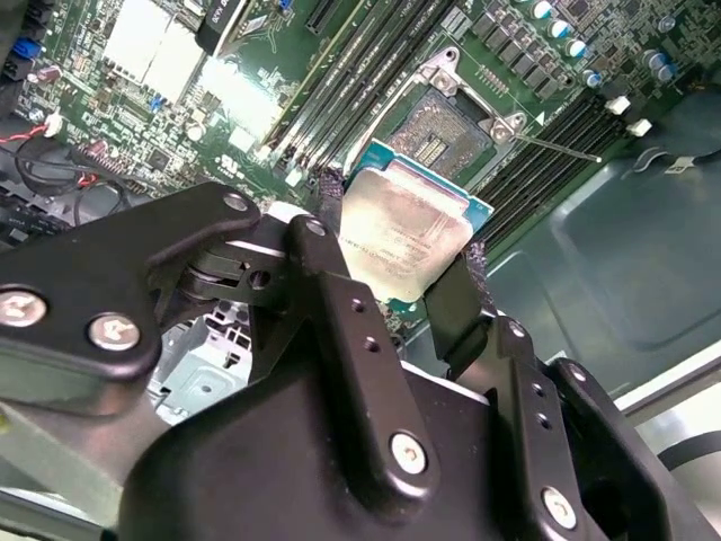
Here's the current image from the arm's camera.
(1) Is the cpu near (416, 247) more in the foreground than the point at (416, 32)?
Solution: yep
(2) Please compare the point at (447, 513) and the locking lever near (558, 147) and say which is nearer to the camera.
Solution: The point at (447, 513), by the look of it.
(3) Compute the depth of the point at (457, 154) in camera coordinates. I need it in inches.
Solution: Close to 10.8 in.
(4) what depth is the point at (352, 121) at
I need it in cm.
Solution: Close to 26.5 cm.
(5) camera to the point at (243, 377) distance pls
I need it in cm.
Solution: 27.9 cm.
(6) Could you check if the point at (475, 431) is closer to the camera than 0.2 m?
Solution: yep
